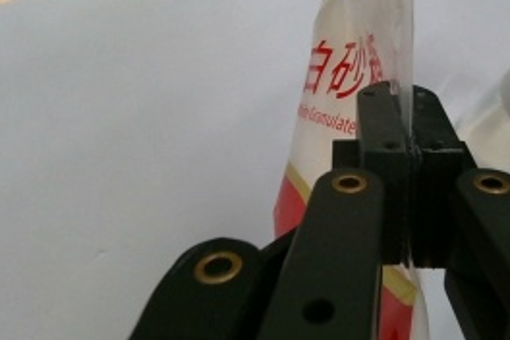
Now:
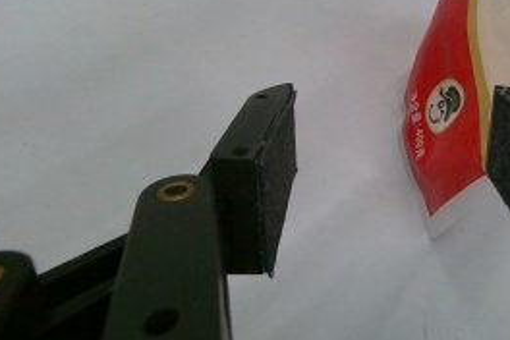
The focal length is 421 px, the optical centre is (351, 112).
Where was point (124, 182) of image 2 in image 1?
out of view
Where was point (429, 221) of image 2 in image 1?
out of view
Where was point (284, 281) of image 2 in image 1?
out of view
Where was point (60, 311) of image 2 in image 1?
on the gripper
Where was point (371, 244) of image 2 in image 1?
out of view
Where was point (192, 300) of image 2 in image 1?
on the gripper
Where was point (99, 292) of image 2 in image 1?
on the gripper
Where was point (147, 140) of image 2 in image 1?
out of view
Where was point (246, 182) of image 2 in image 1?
on the gripper
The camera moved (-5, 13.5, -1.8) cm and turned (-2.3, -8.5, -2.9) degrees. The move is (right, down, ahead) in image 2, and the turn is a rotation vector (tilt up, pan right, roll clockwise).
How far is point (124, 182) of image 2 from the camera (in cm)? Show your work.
In image 1: out of view, so can't triangulate
Depth by eye ~ 16.0 cm
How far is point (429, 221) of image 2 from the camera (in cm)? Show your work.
In image 1: out of view, so can't triangulate
Depth by eye ~ 17.5 cm
